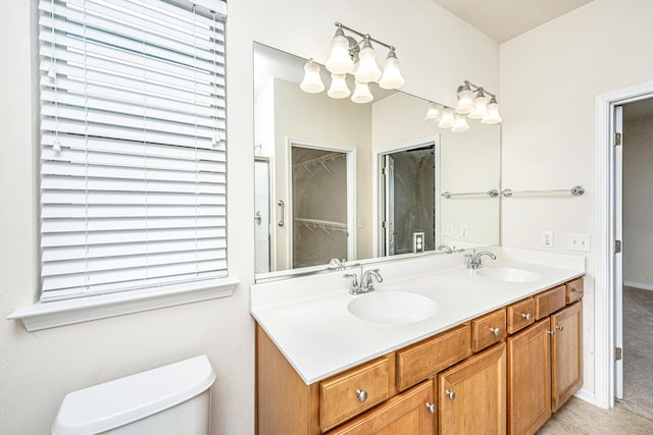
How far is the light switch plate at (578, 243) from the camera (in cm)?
191.5
